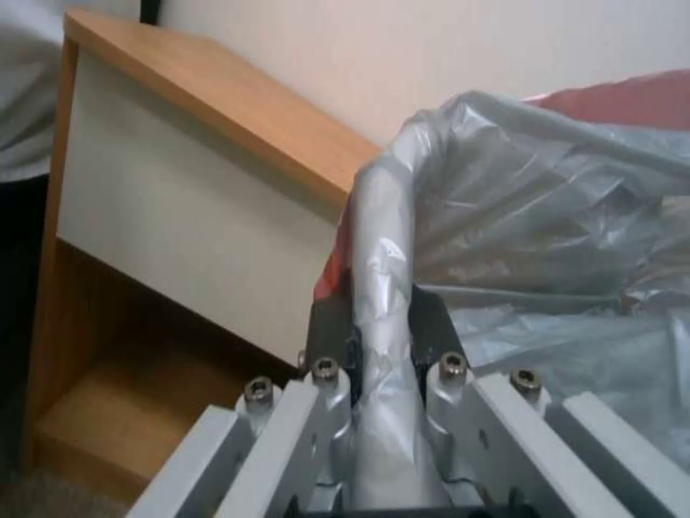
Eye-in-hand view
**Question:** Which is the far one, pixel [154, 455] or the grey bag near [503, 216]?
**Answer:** Looks like pixel [154, 455].

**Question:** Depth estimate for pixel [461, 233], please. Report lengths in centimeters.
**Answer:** About 18.0cm.

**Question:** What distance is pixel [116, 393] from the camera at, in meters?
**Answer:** Looks like 0.519m.

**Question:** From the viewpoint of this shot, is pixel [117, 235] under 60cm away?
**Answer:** Yes.

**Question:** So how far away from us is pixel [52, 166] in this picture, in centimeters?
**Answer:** 35.4cm from the camera.

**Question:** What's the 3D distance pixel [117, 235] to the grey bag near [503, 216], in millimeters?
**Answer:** Close to 384mm.

